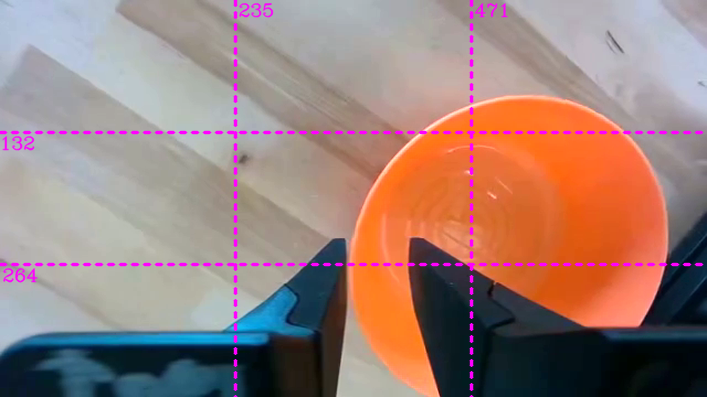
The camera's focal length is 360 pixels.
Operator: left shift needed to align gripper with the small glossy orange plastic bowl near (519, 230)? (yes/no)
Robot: no
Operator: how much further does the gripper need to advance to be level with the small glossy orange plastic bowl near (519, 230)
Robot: Something like 57 mm.
